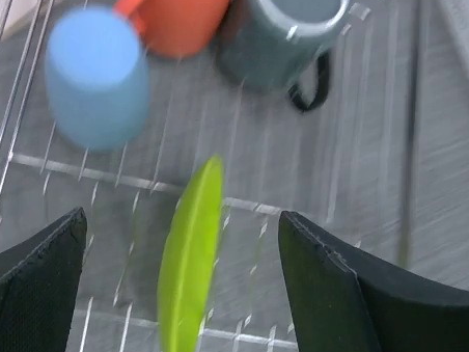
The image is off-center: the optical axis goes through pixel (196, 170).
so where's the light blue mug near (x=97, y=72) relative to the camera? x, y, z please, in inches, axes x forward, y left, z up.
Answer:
9.2, 2.2, 2.2
